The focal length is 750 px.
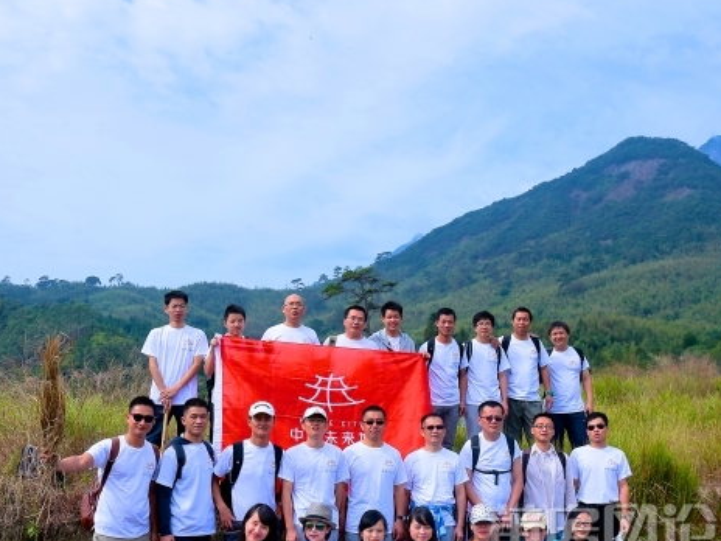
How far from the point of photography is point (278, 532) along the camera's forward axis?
618 cm

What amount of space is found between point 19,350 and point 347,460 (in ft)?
27.0

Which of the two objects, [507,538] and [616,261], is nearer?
[507,538]

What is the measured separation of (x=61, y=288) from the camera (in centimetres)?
7587

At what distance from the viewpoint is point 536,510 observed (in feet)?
19.2

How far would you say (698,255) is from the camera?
66267 millimetres

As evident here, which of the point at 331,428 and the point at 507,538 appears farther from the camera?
the point at 331,428

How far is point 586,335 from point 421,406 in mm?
32030

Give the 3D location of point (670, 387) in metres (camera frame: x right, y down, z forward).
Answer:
(6.34, 2.40, 14.92)

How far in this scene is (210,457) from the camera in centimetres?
546

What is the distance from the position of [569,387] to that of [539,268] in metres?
69.0

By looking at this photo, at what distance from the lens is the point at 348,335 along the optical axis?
276 inches

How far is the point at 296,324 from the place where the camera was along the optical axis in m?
6.99

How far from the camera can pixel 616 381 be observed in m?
15.0

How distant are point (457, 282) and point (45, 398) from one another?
70.9 m

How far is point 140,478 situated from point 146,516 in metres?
0.29

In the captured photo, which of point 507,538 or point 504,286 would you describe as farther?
point 504,286

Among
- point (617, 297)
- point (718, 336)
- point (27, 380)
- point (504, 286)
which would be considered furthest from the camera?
point (504, 286)

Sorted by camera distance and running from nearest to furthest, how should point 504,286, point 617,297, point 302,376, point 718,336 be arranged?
point 302,376
point 718,336
point 617,297
point 504,286

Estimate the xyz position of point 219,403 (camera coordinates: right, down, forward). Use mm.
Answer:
(-1239, 1183, 6622)

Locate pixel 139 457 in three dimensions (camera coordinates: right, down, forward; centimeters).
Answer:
(-155, 132, 524)

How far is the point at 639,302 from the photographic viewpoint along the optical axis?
5395cm

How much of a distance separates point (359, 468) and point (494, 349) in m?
2.00
